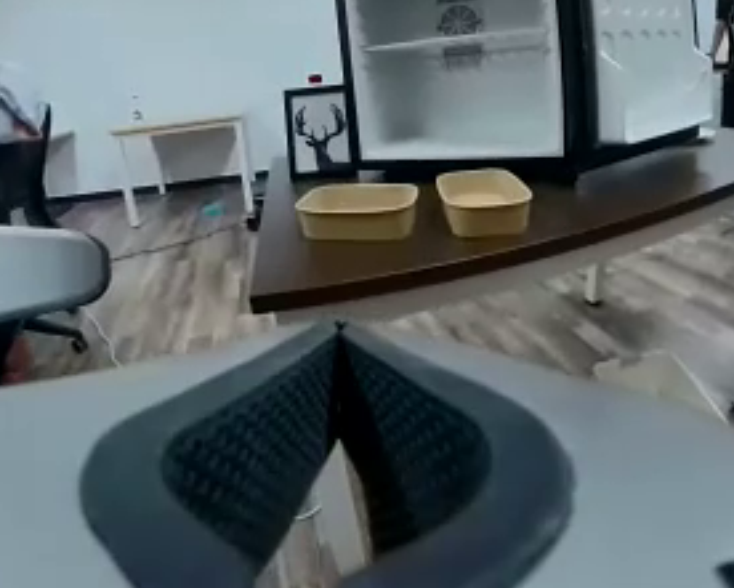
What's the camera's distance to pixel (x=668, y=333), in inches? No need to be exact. roughly 55 inches
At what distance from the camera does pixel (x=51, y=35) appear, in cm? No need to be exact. roughly 260 centimeters
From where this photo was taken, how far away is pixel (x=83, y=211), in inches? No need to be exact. roughly 124 inches
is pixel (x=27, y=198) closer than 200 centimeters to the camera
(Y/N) Y
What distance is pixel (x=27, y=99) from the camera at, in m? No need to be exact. roughly 0.96 meters
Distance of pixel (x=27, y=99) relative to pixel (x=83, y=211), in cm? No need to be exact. roughly 262 centimeters
